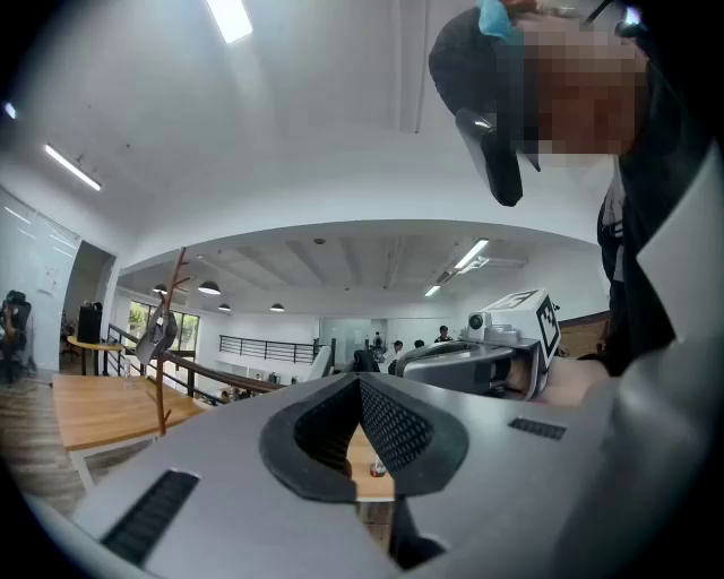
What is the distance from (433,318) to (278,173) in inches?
259.64

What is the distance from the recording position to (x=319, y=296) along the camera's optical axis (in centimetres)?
669.0

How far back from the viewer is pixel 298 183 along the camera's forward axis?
4.350 feet

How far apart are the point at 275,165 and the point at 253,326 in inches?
281.30

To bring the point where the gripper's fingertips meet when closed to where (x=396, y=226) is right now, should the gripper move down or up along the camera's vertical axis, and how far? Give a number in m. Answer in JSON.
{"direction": "up", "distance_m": 0.553}

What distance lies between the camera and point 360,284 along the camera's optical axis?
6256 mm

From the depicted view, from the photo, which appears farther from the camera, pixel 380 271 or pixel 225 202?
pixel 380 271

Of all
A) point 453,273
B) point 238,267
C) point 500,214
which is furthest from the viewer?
point 238,267

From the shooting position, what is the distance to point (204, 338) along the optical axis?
5955mm

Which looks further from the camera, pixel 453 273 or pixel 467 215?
pixel 453 273

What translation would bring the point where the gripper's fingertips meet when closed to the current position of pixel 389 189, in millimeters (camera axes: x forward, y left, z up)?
(1118, -224, 847)

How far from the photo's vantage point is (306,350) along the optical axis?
659.5 cm

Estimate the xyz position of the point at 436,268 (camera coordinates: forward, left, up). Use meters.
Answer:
(4.660, -2.177, 0.607)

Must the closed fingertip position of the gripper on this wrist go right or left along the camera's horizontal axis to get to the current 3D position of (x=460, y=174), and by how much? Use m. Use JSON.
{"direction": "right", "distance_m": 0.873}

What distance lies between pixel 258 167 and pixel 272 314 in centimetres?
642.8

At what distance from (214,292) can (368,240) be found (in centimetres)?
360.7

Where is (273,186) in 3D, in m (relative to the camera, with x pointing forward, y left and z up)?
(1.356, 0.814, 0.972)

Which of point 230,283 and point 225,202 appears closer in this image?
point 225,202

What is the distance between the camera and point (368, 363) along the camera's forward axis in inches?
85.31

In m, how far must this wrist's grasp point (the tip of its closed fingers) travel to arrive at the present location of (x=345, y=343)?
6.871

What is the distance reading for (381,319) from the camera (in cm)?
659.0

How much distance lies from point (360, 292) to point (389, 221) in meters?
5.494

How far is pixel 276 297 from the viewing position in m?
6.713

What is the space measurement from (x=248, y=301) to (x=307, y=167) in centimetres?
714.2

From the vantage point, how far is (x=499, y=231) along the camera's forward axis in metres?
1.220

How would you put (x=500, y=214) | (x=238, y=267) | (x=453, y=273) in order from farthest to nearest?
(x=238, y=267) > (x=453, y=273) > (x=500, y=214)

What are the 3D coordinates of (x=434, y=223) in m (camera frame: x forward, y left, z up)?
(1.219, -0.579, 0.517)
